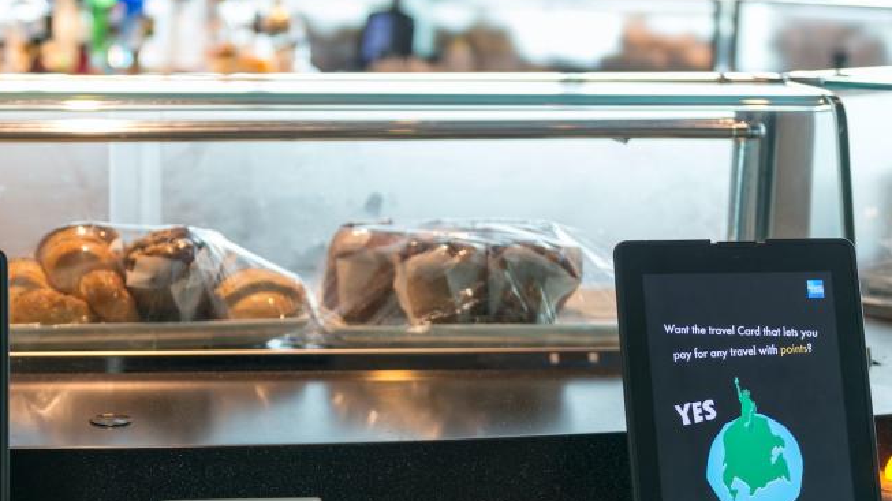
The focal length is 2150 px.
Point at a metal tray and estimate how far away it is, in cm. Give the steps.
Location: (497, 336)
Edges: (331, 339), (618, 322)
Size in the image = sqrt((618 - 331)**2 + (339 - 322)**2) = 288 px
Real size ~ 22.6 cm
Distance = focal length * real size / size in the image = 2150 * 22.6 / 288 = 168.7 cm
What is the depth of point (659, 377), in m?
1.498
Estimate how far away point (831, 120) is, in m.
1.712
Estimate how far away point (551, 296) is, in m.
1.705
